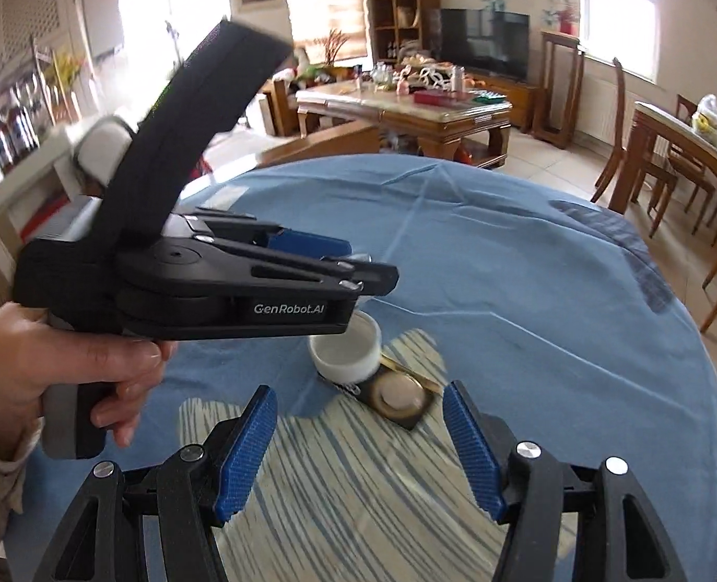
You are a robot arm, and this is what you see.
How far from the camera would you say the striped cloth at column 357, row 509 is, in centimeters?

About 11.4 centimeters from the camera.

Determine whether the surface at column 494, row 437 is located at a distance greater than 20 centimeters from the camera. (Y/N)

N

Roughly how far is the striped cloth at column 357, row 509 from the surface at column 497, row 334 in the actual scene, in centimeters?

It's about 11.7 centimeters.

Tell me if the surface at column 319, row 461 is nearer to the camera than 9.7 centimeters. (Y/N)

N

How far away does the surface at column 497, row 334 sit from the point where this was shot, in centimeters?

I'd say 16.7 centimeters.

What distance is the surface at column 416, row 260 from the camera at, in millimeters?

I'd say 211 millimeters.

